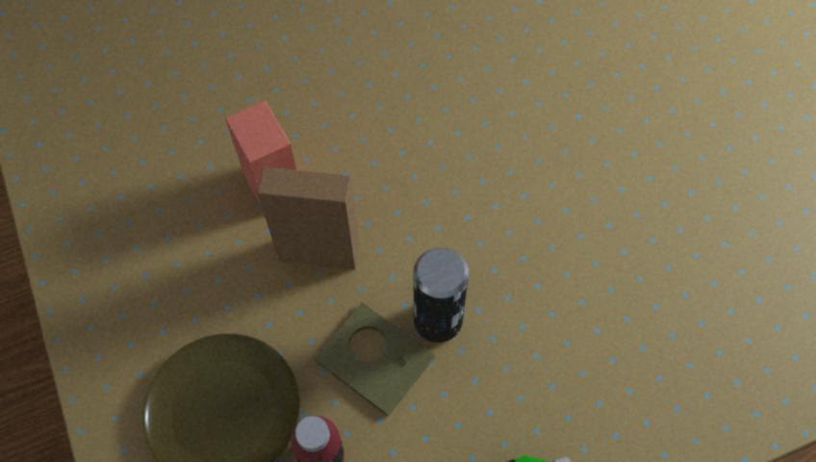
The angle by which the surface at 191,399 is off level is 0 degrees.
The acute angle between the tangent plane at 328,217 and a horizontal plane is 90 degrees.
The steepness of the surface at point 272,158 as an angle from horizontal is 89 degrees.
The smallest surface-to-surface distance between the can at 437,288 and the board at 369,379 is 0.3 inches.
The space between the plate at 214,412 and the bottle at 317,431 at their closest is 0.3 inches.
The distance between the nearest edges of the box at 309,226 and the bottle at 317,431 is 7.3 inches.
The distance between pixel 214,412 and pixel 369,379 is 6.5 inches.
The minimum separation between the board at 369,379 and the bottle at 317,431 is 1.9 inches.
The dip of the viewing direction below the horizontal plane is 64 degrees.
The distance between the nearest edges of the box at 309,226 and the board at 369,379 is 1.7 inches.
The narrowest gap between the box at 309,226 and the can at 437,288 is 3.3 inches.
